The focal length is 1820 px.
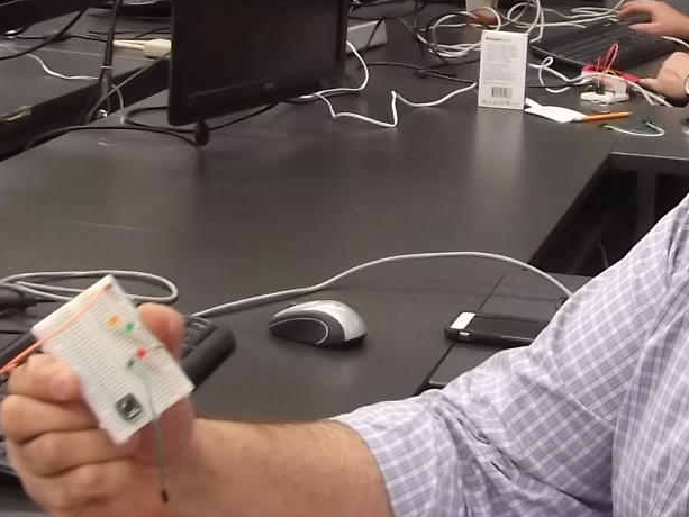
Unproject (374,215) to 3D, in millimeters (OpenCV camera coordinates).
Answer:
(40, -56, 2376)

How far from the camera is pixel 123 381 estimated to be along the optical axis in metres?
1.21

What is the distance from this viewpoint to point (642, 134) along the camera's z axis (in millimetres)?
2979

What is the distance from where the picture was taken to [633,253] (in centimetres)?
154

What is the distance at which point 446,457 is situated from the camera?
1.49m

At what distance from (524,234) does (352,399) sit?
68 cm

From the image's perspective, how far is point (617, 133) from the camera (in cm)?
298

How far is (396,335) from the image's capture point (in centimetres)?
188

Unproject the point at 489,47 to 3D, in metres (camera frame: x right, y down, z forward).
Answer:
(0.25, -0.37, 3.14)

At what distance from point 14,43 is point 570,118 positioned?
1033mm

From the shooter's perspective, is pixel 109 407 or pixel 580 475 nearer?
pixel 109 407

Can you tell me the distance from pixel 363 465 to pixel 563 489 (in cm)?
18

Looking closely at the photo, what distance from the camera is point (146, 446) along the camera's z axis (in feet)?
4.26

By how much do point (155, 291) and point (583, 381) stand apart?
0.64 m

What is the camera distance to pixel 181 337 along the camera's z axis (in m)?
1.32

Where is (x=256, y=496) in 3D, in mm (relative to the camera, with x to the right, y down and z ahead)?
(-65, 178, 1380)

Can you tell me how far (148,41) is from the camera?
339 cm

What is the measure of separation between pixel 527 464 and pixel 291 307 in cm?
45

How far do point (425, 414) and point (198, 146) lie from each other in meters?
1.26
